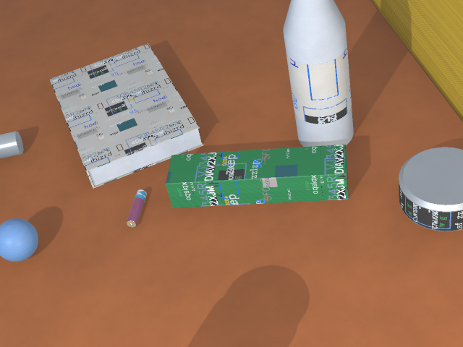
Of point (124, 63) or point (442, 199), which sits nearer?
point (442, 199)

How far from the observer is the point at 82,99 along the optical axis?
3.062 feet

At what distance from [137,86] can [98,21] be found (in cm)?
21.6

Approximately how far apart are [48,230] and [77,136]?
0.391ft

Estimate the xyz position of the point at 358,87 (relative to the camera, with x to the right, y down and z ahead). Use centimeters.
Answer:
(14.5, -9.8, 90.8)

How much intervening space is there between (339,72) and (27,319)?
38.0cm

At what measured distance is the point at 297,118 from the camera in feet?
2.721

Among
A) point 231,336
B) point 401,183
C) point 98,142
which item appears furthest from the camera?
point 98,142

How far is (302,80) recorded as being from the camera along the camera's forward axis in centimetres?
78.0

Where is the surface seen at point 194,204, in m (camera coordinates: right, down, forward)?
(-0.037, 0.032, 0.809)

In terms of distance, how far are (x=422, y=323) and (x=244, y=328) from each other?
15.2 cm

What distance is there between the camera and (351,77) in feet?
3.028

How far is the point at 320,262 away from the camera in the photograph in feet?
2.408

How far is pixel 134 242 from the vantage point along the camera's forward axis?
0.790 meters

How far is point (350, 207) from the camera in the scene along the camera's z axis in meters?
0.777

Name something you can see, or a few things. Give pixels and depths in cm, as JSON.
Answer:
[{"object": "battery", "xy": [136, 208], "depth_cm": 81.0}, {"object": "box", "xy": [258, 176], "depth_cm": 77.7}]

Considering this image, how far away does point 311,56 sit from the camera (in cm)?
75.5

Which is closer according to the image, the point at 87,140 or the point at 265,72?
the point at 87,140
